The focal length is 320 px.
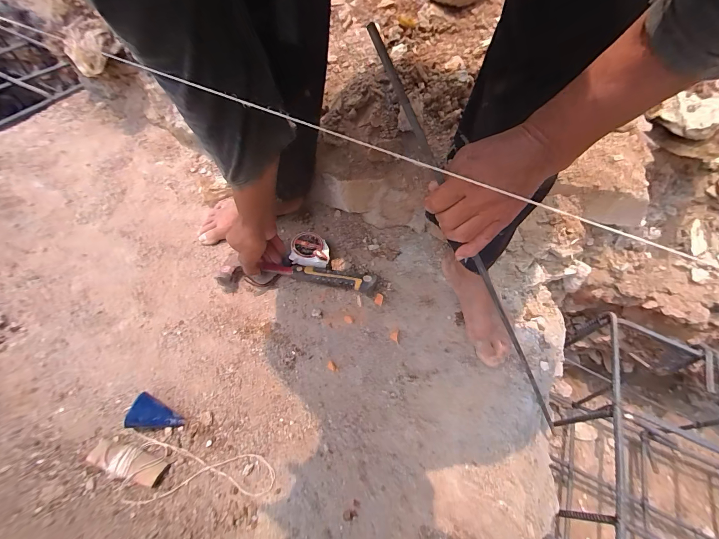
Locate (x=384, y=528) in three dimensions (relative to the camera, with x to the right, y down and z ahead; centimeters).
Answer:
(3.1, 31.9, 39.1)

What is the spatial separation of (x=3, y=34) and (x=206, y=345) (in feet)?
4.698

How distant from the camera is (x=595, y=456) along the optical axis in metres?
0.989

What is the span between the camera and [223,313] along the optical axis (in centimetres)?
54.2

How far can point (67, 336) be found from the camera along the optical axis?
48.9 cm

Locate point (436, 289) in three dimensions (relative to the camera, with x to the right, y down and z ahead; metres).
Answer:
(0.149, 0.038, 0.613)

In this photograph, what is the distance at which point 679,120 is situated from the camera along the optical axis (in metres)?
0.597

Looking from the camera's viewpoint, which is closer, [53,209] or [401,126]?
[401,126]

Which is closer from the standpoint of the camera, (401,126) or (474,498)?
(474,498)

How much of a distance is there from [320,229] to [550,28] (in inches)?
18.97

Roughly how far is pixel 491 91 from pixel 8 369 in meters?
0.760

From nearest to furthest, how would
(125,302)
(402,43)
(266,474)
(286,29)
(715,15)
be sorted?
(715,15)
(286,29)
(266,474)
(125,302)
(402,43)

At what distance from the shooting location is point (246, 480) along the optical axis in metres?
0.408

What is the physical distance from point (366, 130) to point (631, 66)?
1.323 feet

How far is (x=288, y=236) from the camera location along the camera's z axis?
64.7 cm

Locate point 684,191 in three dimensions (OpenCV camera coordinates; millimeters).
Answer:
(729, -175, 712)

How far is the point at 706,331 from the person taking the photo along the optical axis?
0.788m

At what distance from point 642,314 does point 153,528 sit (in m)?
1.093

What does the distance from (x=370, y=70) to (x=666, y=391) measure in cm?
132.9

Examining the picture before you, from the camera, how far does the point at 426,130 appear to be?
0.590 m

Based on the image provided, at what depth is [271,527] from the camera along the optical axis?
0.381 meters

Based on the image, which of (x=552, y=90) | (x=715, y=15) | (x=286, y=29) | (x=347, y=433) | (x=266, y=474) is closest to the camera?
(x=715, y=15)

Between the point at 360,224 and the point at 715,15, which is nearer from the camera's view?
the point at 715,15
